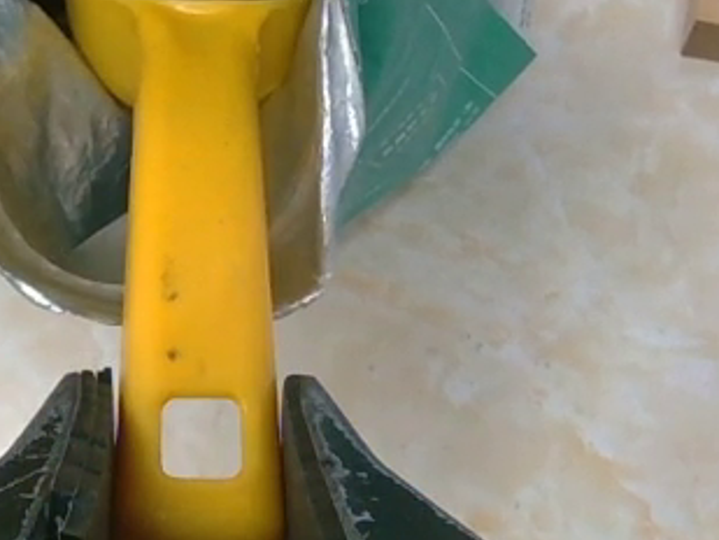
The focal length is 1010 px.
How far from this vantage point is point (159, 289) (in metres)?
0.141

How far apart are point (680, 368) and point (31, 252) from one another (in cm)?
31.9

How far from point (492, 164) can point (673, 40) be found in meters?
0.117

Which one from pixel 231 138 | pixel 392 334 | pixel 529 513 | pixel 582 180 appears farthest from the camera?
pixel 582 180

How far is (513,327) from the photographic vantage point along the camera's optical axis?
432mm

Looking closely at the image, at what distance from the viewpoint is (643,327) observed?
433 mm

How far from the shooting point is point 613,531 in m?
0.391

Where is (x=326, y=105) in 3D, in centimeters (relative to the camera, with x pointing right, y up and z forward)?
(-0.6, 2.7, 16.3)

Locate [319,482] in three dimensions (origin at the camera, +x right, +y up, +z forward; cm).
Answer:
(-0.4, -2.2, 10.3)

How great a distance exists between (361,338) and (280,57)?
0.847 ft

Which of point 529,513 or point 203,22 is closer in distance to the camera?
point 203,22

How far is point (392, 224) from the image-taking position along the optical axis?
45.7 centimetres

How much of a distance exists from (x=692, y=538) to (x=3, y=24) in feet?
1.042

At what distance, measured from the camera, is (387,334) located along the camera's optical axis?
16.90 inches

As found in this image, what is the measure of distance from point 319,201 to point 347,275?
278 millimetres

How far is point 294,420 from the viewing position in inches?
4.93

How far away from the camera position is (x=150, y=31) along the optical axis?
17.3cm

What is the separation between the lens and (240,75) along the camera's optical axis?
6.75 inches

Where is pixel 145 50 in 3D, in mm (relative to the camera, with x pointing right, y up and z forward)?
(-38, 39, 173)

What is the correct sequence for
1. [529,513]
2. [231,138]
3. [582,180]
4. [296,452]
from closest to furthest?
1. [296,452]
2. [231,138]
3. [529,513]
4. [582,180]

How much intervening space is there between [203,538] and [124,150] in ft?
0.303
